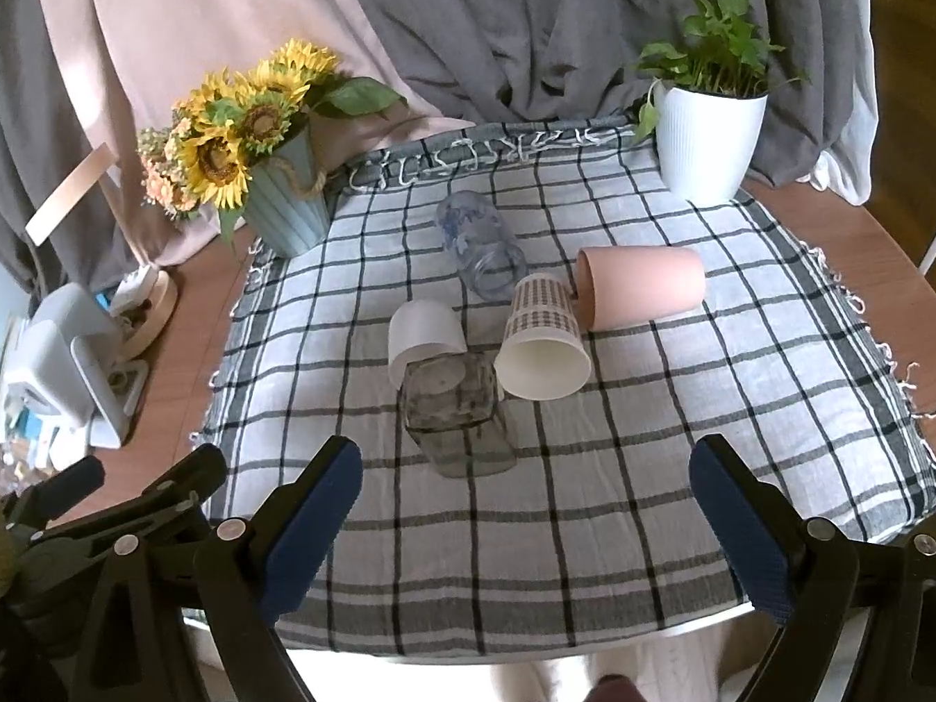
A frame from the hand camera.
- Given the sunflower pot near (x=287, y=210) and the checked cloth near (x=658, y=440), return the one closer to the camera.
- The checked cloth
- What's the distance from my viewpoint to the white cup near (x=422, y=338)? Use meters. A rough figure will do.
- 0.32 meters
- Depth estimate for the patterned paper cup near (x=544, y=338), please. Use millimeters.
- 305 millimeters
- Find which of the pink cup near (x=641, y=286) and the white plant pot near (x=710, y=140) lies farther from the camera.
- The white plant pot
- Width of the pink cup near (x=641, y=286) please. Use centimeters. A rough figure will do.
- 7 centimeters
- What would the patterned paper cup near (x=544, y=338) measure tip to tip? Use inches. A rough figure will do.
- 4 inches
